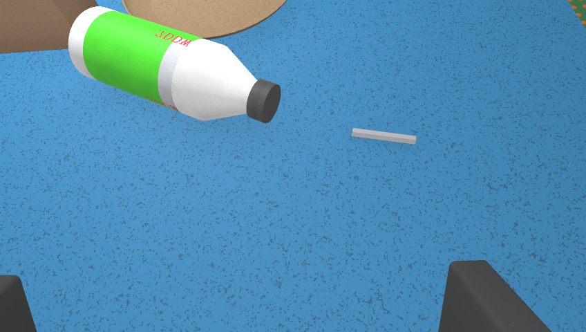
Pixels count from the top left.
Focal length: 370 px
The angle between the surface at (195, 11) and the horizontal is 0 degrees.
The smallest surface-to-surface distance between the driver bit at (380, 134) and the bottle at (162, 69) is 6.0 cm.
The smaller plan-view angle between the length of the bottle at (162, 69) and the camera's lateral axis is 25 degrees.
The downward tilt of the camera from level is 62 degrees.
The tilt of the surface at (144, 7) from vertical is 63 degrees.
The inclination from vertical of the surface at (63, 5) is 0 degrees.
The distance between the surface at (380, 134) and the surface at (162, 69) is 16.7 cm.
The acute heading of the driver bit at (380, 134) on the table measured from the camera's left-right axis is 11 degrees.
